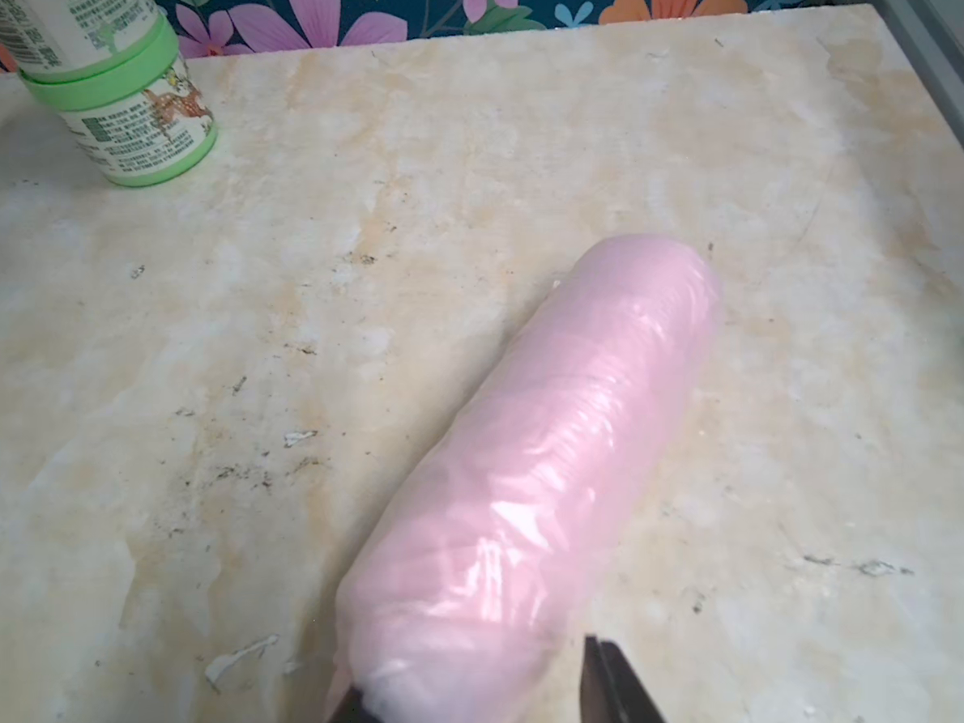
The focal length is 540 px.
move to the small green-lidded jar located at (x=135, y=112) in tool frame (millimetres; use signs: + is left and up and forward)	+170, +71, +213
